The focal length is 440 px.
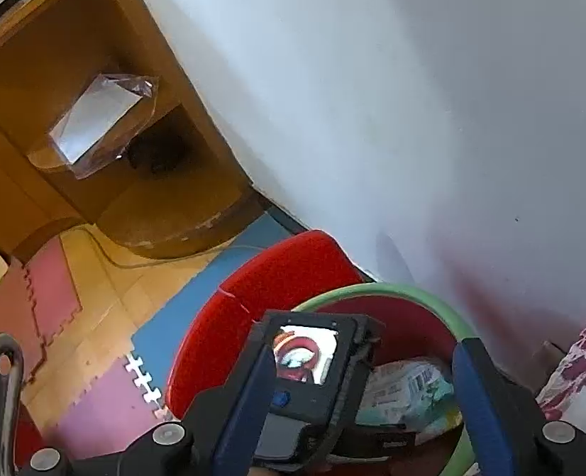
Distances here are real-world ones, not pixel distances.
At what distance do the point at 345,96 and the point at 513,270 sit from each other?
24.2cm

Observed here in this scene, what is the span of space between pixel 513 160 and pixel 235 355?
0.366 meters

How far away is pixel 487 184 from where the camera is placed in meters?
0.333

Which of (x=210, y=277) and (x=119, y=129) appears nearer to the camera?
(x=119, y=129)

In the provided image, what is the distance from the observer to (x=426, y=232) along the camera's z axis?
49.8cm

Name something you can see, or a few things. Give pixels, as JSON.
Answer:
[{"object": "wrapper", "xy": [414, 386]}]

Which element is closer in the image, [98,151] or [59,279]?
[98,151]

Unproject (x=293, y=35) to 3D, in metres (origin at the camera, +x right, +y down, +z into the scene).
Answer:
(-0.005, -0.198, 0.399)

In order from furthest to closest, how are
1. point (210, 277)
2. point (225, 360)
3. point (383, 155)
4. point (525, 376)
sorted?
point (210, 277) > point (525, 376) > point (225, 360) > point (383, 155)

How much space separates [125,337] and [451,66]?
1.141 metres

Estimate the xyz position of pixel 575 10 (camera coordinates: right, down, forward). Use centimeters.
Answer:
(13.1, -11.3, 15.8)

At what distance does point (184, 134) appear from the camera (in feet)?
3.732

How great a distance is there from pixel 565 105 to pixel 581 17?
0.203 feet

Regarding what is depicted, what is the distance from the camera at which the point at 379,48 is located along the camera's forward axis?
0.313 metres

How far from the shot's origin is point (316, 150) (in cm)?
58.5

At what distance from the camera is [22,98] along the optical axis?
95.2 cm

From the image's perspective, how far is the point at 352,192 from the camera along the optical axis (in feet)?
1.944

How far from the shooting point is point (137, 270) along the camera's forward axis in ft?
4.194
